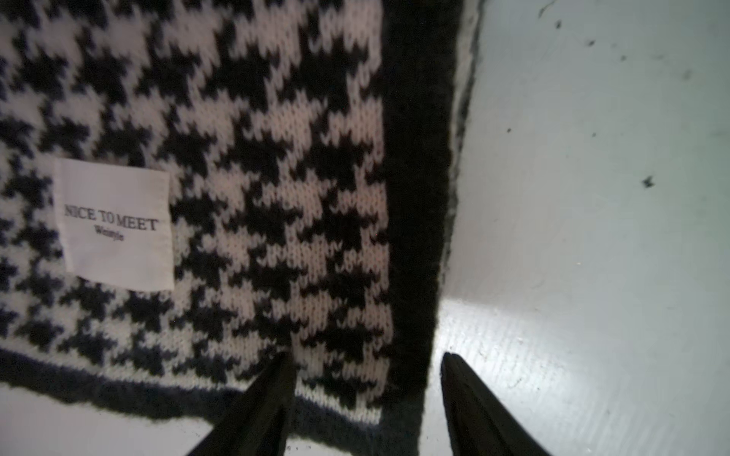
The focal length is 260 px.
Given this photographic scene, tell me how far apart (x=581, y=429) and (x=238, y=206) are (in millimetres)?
176

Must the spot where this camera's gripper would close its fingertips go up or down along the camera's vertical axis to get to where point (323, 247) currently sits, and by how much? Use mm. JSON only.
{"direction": "up", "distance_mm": 43}

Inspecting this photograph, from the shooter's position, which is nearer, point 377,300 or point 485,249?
point 377,300

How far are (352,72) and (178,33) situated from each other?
0.05 m

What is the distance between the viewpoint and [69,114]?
8.4cm

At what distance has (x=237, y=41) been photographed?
0.07 meters

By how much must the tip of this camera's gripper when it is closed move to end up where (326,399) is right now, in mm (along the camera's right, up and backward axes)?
(-15, -12, -1)

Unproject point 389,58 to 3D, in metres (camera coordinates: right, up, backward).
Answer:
(0.006, 0.037, -0.061)

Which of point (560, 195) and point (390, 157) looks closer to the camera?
point (390, 157)

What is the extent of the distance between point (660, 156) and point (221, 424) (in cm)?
16.3

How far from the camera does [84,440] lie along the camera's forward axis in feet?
0.65

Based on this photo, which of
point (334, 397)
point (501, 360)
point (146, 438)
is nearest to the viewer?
point (334, 397)

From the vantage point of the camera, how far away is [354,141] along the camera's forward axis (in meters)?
0.07

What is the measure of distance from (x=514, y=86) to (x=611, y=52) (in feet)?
0.10

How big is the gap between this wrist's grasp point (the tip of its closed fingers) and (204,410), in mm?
70

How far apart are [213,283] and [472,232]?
0.10 meters

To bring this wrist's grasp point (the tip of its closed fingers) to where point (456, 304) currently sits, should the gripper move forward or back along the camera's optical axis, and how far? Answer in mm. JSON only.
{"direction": "forward", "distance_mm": 25}

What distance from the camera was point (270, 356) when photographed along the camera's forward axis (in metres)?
0.09

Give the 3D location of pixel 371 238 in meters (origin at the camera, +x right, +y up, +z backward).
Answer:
(0.002, -0.004, -0.080)

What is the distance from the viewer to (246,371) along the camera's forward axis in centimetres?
9.7

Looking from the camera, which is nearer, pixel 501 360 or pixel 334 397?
pixel 334 397

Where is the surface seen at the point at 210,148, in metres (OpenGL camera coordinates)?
(-0.047, 0.022, -0.078)

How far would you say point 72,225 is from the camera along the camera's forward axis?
0.09 meters

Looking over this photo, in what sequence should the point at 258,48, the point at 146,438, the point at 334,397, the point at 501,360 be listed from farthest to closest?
1. the point at 146,438
2. the point at 501,360
3. the point at 334,397
4. the point at 258,48

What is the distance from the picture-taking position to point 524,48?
96 millimetres

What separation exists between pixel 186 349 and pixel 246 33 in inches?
4.08

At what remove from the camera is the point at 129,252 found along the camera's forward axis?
0.303ft
